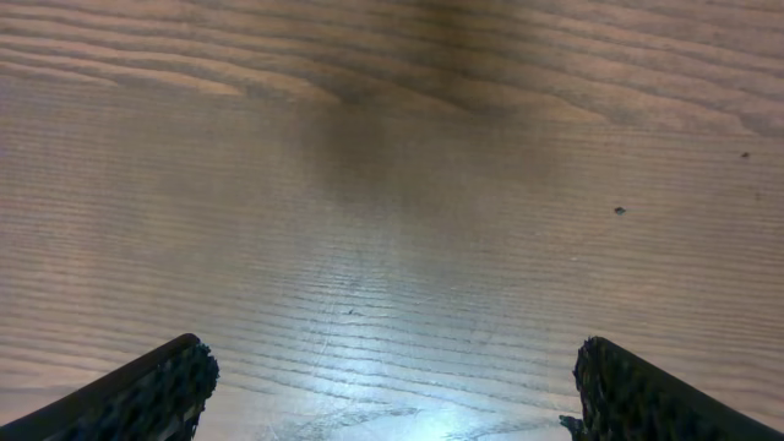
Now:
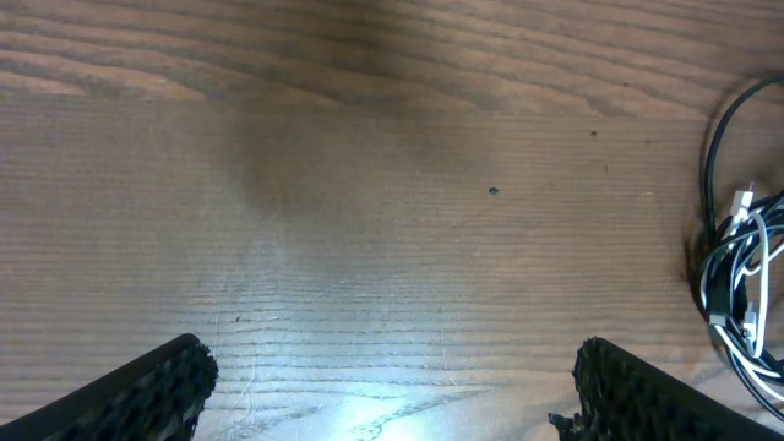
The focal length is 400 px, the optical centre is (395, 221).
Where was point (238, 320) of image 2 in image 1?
[350, 313]
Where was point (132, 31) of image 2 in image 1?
[284, 39]
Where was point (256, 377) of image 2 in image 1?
[361, 370]
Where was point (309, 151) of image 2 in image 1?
[432, 156]
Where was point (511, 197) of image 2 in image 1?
[639, 219]
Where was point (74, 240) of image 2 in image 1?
[219, 223]
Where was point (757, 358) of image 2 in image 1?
out of view
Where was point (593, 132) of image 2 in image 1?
[745, 154]
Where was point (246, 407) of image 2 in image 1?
[350, 397]
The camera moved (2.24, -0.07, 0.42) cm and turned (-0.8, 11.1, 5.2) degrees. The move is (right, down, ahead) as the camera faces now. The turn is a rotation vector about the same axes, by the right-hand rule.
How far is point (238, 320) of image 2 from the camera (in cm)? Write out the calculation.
Same point in image 1: (350, 313)
Lens distortion: small
Without the rotation = (350, 313) rotated by (0.8, -11.1, -5.2) degrees = (278, 318)
Parallax in x = 278 − 238 = 40 px
Pixels from centre = 278 − 395 = -117 px
Depth = (focal length × move right − pixels from centre × move ahead) / parallax = (400 × 2.24 − (-117) × 0.42) / 40 = (896 − (-49.14)) / 40 = 945.14 / 40 = 23.6 cm
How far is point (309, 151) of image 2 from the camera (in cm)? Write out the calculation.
Same point in image 1: (432, 156)
Lens distortion: small
Without the rotation = (432, 156) rotated by (0.8, -11.1, -5.2) degrees = (348, 151)
Parallax in x = 348 − 309 = 39 px
Pixels from centre = 348 − 395 = -47 px
Depth = (focal length × move right − pixels from centre × move ahead) / parallax = (400 × 2.24 − (-47) × 0.42) / 39 = (896 − (-19.74)) / 39 = 915.74 / 39 = 23.5 cm
